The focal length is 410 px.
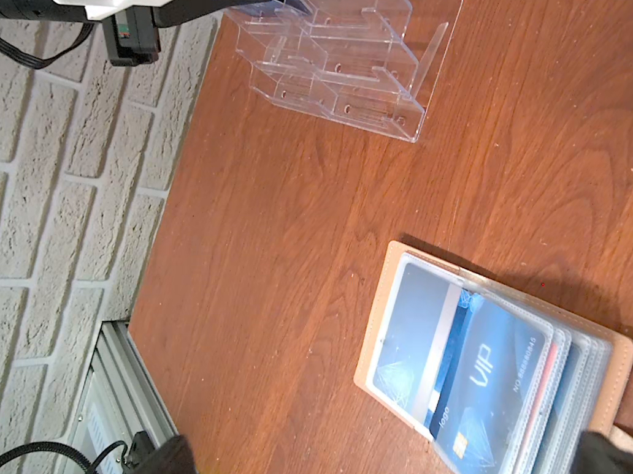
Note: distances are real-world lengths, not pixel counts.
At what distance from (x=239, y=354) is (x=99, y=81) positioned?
38.5cm

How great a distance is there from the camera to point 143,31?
28.7 centimetres

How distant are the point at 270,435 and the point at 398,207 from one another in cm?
22.8

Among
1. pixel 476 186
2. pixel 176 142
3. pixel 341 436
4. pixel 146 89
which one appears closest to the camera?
pixel 476 186

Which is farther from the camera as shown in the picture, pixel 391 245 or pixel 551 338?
pixel 391 245

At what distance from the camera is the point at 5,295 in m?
0.624

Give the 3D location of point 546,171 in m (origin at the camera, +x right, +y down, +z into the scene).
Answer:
(0.133, -0.036, 0.218)

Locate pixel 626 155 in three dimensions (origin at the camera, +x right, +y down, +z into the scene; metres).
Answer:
(0.159, -0.039, 0.187)

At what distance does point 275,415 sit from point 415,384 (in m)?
0.167

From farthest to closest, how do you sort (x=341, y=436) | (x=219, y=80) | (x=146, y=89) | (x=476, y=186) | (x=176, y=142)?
(x=176, y=142)
(x=146, y=89)
(x=219, y=80)
(x=341, y=436)
(x=476, y=186)

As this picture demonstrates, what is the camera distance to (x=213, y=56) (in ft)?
1.822

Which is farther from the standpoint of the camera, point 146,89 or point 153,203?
point 153,203

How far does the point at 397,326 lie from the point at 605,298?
0.130 m

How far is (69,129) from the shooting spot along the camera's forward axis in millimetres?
586

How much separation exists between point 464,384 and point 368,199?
15.0 cm

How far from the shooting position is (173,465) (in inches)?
3.66

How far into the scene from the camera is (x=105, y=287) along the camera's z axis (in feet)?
2.286

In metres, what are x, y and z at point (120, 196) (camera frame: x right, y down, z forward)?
(-0.274, -0.055, 0.654)

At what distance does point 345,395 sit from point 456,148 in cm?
19.3

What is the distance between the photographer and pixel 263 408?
40.0 cm

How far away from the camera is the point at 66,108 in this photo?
0.575 m

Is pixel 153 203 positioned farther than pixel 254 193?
Yes

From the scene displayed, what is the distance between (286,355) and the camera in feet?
1.250
